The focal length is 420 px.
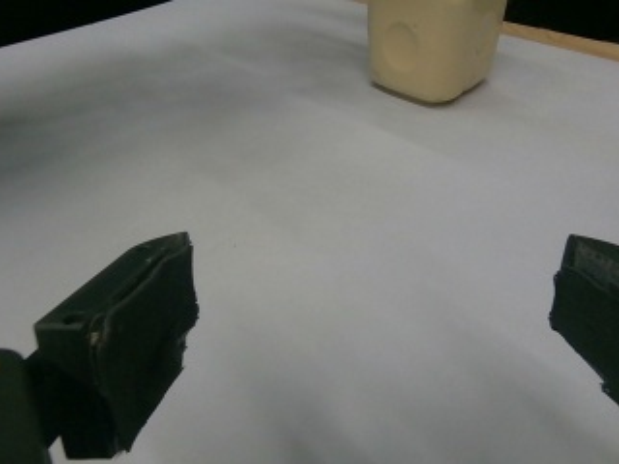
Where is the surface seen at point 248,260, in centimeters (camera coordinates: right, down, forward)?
(-3.1, 1.4, 21.9)

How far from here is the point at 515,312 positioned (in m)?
0.181

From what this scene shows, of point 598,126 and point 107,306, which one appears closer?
point 107,306

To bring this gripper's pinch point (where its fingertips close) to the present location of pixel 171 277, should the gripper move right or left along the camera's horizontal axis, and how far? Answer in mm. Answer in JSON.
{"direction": "left", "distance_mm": 40}

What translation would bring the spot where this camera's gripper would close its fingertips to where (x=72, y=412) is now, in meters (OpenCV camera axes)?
(-0.050, 0.021, -0.047)

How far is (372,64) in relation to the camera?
1.086ft

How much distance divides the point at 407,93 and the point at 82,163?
242 mm

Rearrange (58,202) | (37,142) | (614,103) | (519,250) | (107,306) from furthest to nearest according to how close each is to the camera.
(37,142), (614,103), (58,202), (519,250), (107,306)

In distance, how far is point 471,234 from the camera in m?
0.217

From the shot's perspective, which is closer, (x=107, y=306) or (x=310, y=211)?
(x=107, y=306)

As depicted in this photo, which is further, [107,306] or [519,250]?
[519,250]

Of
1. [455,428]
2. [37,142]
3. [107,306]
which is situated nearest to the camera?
[107,306]

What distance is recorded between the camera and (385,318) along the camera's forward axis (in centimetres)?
18.6

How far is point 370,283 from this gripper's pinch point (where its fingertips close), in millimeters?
92

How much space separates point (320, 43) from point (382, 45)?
136 millimetres

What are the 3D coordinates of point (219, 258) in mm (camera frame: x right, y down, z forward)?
(-46, 14, 222)

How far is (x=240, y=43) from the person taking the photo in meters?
0.444

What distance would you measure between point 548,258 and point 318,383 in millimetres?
128

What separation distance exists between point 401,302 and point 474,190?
94 millimetres

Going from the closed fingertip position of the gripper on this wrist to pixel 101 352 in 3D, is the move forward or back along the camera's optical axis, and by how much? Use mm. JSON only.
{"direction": "back", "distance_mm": 50}

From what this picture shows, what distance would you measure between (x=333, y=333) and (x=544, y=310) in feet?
0.308

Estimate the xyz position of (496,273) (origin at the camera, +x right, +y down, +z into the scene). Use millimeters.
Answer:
(90, 20, 198)

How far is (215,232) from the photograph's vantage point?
0.236m

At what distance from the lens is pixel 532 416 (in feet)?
0.489

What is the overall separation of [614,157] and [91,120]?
1.243ft

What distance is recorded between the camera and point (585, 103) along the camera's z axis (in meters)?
0.304

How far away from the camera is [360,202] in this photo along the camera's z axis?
244 mm
